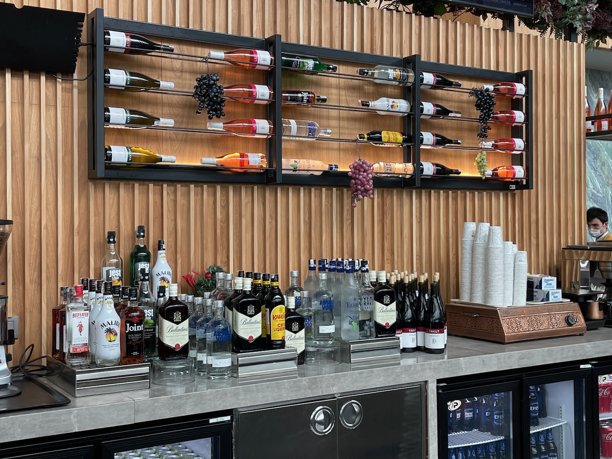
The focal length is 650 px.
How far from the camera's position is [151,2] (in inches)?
121

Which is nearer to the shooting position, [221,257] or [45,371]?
[45,371]

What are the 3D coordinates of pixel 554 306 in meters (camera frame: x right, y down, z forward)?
(1.34, 0.42, 3.51)

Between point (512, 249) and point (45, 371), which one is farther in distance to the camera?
point (512, 249)

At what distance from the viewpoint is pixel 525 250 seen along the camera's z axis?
13.8 ft

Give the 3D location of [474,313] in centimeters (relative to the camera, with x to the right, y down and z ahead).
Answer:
(90, 45, 348)

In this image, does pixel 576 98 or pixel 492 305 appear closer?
pixel 492 305

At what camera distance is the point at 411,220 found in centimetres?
378

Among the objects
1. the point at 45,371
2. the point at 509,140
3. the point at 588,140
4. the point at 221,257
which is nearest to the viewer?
the point at 45,371

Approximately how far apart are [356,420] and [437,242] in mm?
1469

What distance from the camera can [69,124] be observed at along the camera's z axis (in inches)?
113

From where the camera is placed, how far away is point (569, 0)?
4.42 meters

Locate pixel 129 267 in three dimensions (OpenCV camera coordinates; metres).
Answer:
(-0.80, 0.17, 2.95)

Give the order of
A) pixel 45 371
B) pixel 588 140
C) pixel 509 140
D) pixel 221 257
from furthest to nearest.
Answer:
1. pixel 588 140
2. pixel 509 140
3. pixel 221 257
4. pixel 45 371

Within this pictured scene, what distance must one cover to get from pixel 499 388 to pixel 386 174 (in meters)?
1.22

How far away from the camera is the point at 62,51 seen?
274 cm

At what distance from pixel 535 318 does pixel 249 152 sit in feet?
5.67

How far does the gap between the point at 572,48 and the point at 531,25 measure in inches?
12.6

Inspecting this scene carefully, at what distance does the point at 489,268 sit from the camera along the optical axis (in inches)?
134

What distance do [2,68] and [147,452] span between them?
1.68 m

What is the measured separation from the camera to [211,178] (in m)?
3.11

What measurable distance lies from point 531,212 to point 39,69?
3.03 m

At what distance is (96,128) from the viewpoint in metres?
2.77
